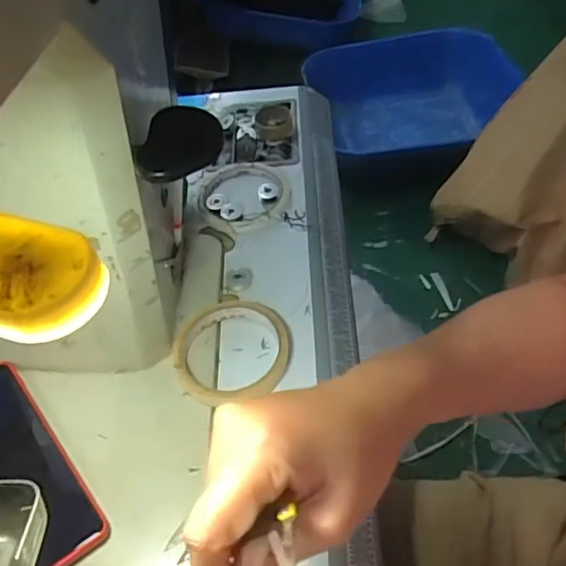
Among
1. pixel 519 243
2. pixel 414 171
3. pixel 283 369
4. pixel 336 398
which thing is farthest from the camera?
pixel 414 171

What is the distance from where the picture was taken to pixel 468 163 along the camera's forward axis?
4.464 feet

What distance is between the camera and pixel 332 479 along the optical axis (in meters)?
0.223

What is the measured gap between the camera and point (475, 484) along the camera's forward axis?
52.0 cm

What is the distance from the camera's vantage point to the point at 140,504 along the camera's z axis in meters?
0.398

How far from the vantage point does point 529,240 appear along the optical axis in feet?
4.269

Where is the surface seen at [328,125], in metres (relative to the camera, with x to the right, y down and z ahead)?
(0.053, -0.183, 0.671)

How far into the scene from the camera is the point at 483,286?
1396 millimetres

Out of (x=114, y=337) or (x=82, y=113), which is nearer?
(x=82, y=113)

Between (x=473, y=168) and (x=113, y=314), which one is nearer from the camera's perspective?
(x=113, y=314)

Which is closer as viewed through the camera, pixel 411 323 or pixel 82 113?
pixel 82 113

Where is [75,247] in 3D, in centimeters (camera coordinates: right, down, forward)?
(-5.7, -1.0, 15.9)

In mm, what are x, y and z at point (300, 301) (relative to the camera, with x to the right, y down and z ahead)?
(15, 16, 501)

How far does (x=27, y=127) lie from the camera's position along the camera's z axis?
275 millimetres

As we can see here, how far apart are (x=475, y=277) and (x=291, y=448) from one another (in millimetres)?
1269

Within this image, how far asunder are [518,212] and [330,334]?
3.138 ft

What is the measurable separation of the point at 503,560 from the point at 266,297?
28.4cm

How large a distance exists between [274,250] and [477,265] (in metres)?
0.969

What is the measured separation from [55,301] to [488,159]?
131.4 cm

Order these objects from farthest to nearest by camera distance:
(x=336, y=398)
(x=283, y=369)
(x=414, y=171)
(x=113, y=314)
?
(x=414, y=171), (x=283, y=369), (x=113, y=314), (x=336, y=398)

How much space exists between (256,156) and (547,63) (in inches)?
40.69

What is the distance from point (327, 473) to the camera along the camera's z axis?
22.2 cm

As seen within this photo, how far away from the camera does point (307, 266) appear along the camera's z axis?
1.717ft
